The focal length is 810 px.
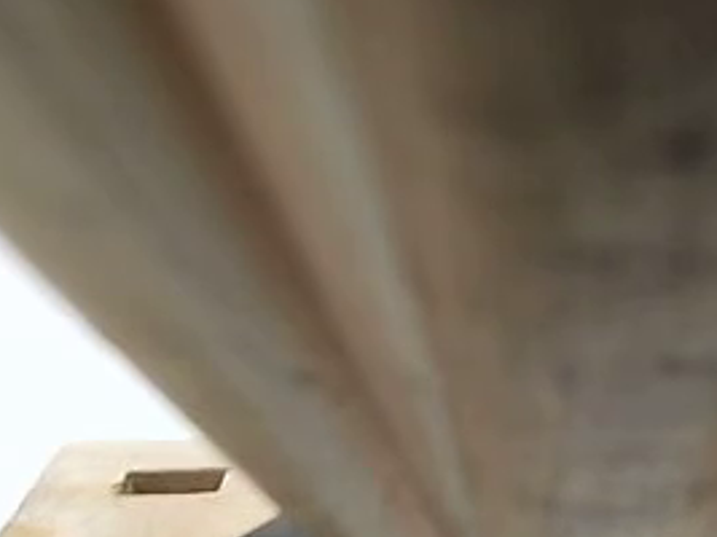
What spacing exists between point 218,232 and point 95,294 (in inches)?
0.42

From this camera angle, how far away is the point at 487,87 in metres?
0.040

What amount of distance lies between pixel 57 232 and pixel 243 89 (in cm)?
1.4

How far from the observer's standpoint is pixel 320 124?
4.4 centimetres

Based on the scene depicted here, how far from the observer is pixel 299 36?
0.137 ft

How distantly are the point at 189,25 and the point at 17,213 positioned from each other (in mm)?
15

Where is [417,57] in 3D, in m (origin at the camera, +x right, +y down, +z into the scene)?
(0.003, -0.010, 0.041)

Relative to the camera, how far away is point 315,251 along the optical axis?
49mm

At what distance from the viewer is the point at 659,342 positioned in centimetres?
4.7

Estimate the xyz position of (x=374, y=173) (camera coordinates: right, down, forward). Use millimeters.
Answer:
(1, -5, 45)

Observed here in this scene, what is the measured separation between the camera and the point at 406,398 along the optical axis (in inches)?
2.18

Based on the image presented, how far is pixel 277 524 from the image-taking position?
2.96 inches

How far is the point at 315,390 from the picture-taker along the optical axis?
56mm

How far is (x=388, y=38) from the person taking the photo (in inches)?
1.61

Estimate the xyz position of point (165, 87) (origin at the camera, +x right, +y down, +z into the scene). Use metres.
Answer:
(-0.009, -0.008, 0.044)
